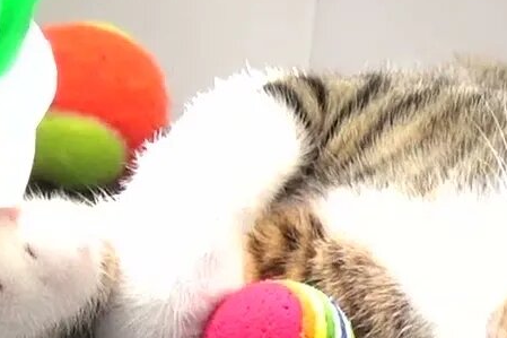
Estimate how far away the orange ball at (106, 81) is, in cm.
35.7
